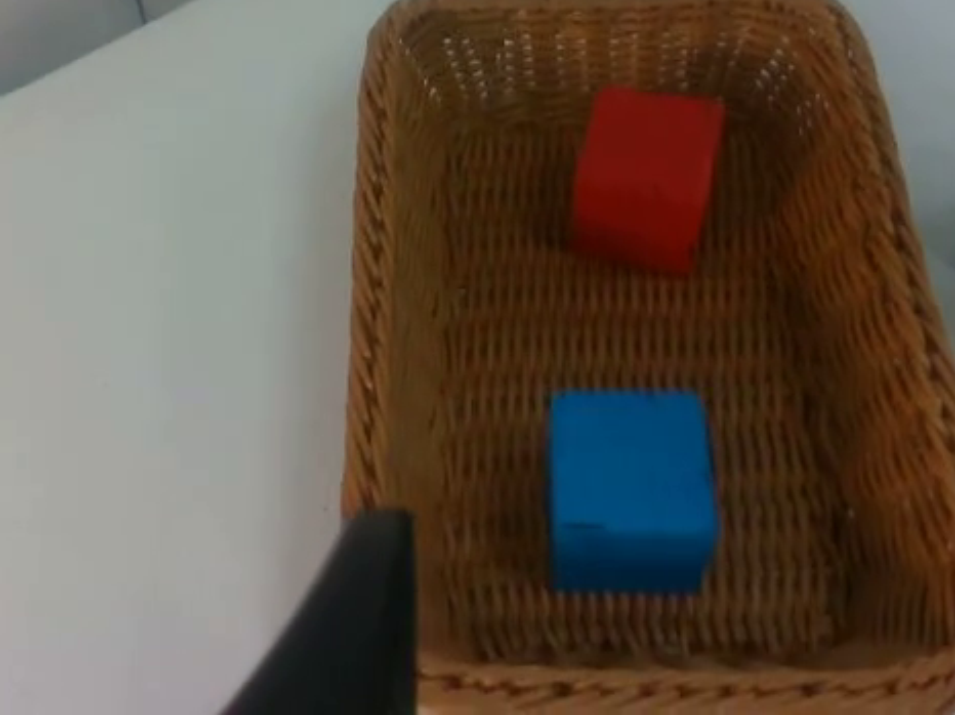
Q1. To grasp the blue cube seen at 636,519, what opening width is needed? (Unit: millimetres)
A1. 50 mm

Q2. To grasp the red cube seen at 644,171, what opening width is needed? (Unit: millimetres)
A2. 48 mm

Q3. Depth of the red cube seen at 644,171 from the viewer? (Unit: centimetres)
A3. 46 cm

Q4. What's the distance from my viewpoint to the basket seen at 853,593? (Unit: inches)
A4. 16 in

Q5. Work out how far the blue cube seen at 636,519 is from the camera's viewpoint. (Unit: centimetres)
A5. 38 cm

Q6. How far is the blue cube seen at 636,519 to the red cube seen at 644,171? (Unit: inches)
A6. 5 in

